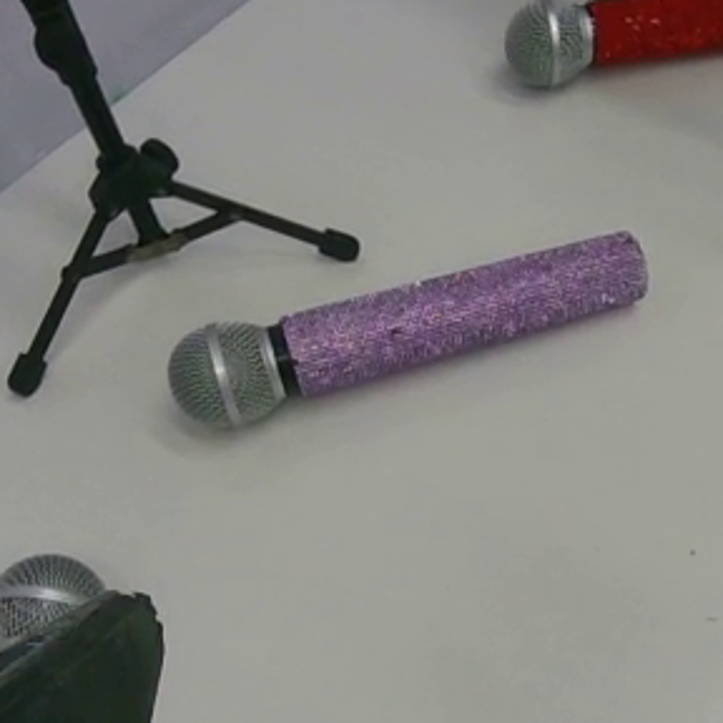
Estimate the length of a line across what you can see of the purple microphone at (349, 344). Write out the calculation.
Physical size ≈ 23.6 cm
Edge pixels: (172, 389), (645, 271)
Apparent size = sqrt((645 - 172)^2 + (389 - 271)^2) = 487 px
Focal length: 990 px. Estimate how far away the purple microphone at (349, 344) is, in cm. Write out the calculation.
Depth = focal length * physical size / apparent size = 990 * 23.6 / 487 = 48.0 cm
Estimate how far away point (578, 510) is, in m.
0.448
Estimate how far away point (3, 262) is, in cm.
57.2
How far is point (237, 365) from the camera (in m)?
0.455
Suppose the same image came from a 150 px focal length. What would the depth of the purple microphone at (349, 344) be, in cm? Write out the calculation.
Depth = focal length * physical size / apparent size = 150 * 23.6 / 487 = 7.3 cm
